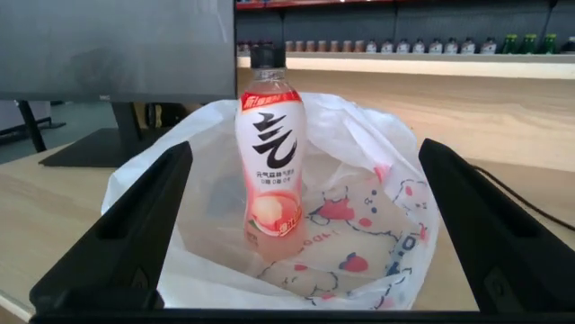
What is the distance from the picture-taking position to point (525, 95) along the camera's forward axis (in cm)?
45.1

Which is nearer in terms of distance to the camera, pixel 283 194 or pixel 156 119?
pixel 283 194

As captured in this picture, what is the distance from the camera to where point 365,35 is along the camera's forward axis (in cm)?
171.8

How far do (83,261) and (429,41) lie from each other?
6.197ft

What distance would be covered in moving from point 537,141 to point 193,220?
20.84 inches

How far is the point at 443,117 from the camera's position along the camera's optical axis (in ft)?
1.670

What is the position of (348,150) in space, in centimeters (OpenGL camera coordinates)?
(7.5, 1.3, -36.4)

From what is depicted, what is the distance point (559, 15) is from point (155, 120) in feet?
5.956

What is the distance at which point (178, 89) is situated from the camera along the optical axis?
1.733 ft

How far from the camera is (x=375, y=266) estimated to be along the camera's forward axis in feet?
0.974

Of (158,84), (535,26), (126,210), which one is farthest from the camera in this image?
(535,26)

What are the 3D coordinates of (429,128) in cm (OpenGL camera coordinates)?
(25.2, 5.9, -52.6)

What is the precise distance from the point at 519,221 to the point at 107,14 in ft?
2.096

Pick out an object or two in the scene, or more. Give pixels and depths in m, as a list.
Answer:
- bottle (273, 171): 0.258 m
- bag (377, 225): 0.353 m

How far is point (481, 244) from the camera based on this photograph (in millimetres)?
83

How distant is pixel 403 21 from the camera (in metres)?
1.626

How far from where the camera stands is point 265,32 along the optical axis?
1844 millimetres

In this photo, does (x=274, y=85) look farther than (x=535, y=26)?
No
